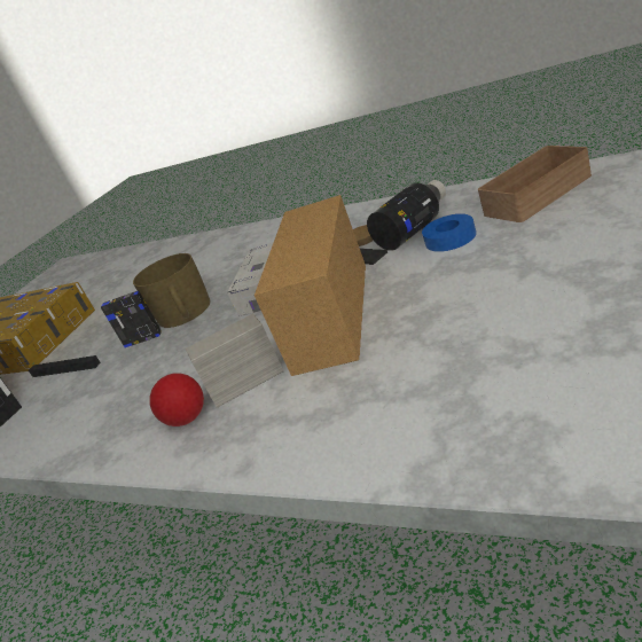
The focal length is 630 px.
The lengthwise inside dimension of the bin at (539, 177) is 13.6 cm.
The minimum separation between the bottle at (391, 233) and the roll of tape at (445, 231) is 1.2 cm.
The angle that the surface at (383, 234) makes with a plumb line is 0 deg.
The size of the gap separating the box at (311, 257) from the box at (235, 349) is 1.1 cm.
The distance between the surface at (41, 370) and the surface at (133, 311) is 17.3 cm.
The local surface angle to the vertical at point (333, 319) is 0 deg.
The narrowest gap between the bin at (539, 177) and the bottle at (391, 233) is 5.9 cm.
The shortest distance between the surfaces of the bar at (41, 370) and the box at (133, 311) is 3.8 cm.
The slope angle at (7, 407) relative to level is 90 deg.
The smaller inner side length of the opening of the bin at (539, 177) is 6.6 cm.
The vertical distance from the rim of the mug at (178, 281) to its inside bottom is 6.6 cm.
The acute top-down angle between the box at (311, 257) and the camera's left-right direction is 85 deg.
